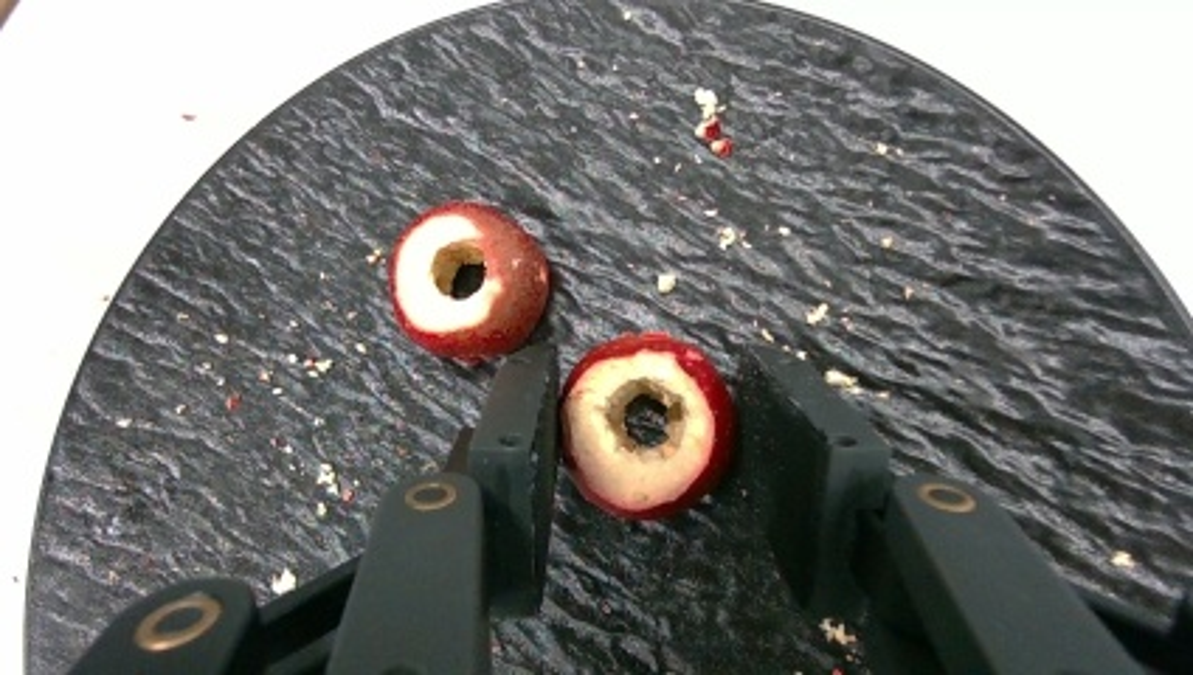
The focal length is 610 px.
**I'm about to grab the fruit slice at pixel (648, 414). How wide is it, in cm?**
Just about 2.4 cm.

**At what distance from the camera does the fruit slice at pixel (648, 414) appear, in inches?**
Looks like 3.7 in.

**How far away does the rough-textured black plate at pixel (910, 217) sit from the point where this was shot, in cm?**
Maybe 10.6 cm.

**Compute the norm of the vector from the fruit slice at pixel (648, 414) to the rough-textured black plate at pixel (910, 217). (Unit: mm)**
I'd say 59 mm.

